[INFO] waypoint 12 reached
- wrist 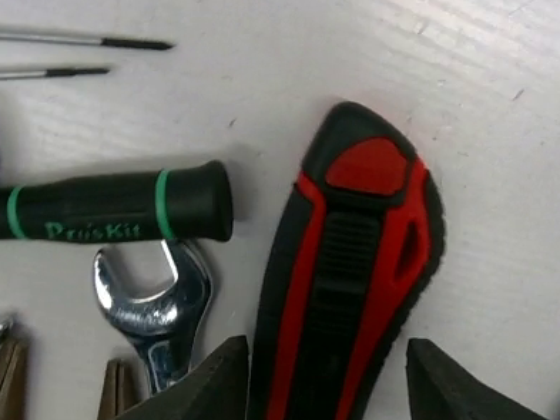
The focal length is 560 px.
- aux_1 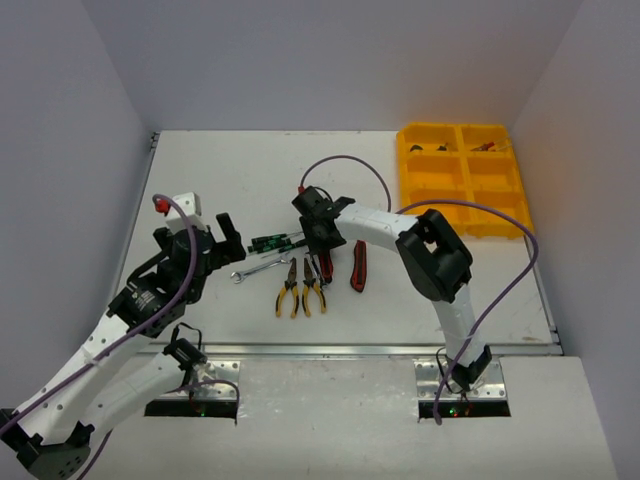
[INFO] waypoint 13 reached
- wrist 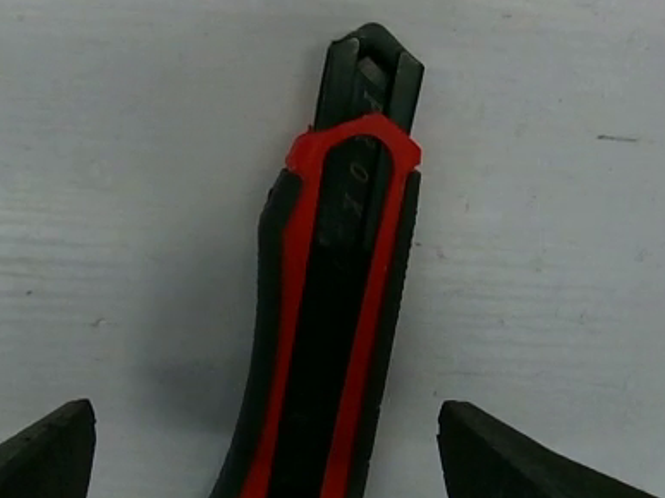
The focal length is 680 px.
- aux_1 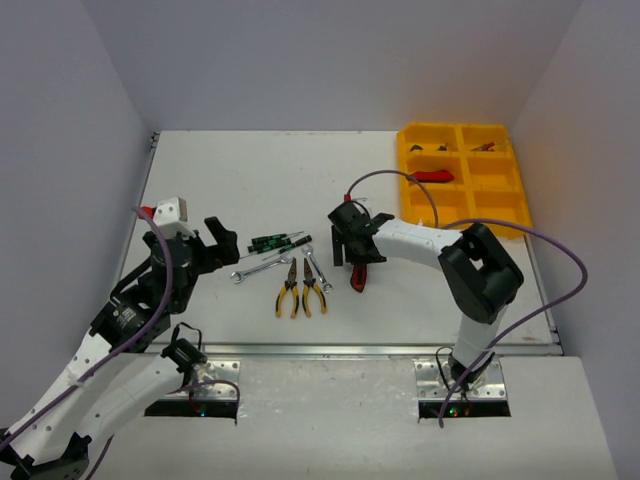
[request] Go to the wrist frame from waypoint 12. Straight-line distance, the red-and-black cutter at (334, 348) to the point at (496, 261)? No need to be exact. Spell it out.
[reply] Five centimetres.
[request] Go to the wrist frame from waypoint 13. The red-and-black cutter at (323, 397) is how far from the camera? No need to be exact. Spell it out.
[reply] Fifteen centimetres.
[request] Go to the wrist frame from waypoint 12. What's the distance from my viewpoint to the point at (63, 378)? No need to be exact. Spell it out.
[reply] Sixteen centimetres.
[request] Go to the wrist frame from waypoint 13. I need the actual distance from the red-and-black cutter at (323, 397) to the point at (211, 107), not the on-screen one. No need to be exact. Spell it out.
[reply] Seven centimetres.
